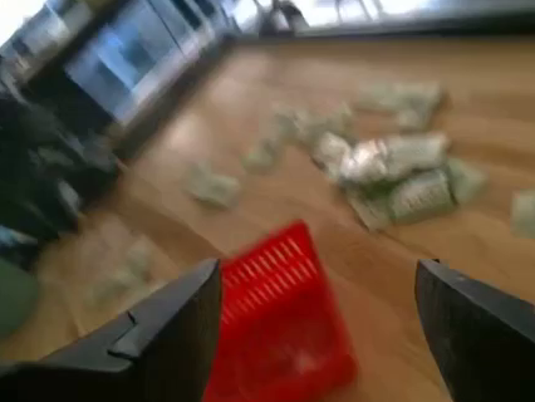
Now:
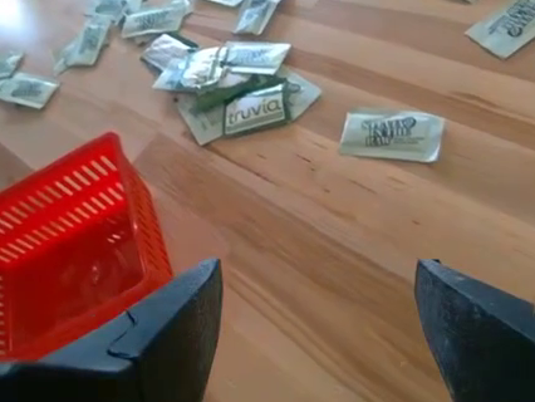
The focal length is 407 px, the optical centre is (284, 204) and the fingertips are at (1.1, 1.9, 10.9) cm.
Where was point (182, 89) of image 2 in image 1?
[347, 182]
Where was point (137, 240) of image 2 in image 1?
[319, 317]
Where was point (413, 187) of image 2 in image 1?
out of view
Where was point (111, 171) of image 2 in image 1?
[295, 253]
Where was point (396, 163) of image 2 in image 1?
out of view
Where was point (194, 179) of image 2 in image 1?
[365, 261]
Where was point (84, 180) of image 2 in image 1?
[274, 260]
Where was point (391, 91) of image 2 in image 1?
out of view
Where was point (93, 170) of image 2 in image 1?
[281, 251]
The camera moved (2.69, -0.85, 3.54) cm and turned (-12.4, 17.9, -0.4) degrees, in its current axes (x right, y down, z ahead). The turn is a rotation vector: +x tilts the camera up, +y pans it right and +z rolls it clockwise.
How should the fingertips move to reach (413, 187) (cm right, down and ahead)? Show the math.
In image 1: out of view, so can't triangulate
Depth by eye ≈ 24.1 cm
Right of the camera = (x - centre x) × depth / focal length = (413 - 284) × 24.1 / 407 = 7.6 cm
Down from the camera = (y - centre y) × depth / focal length = (187 - 204) × 24.1 / 407 = -1.0 cm
Offset = (right, down, depth) - fingertips = (7.6, -1.0, 24.1) - (1.1, 1.9, 10.9) = (6.5, -2.9, 13.2) cm
Is that point where the fingertips would close? no
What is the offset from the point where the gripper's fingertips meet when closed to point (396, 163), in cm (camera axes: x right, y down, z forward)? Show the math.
In image 1: out of view, so can't triangulate
Depth by eye ≈ 25.1 cm
Right of the camera = (x - centre x) × depth / focal length = (396 - 284) × 25.1 / 407 = 6.9 cm
Down from the camera = (y - centre y) × depth / focal length = (163 - 204) × 25.1 / 407 = -2.5 cm
Offset = (right, down, depth) - fingertips = (6.9, -2.5, 25.1) - (1.1, 1.9, 10.9) = (5.8, -4.4, 14.2) cm
Is that point where the fingertips would close? no
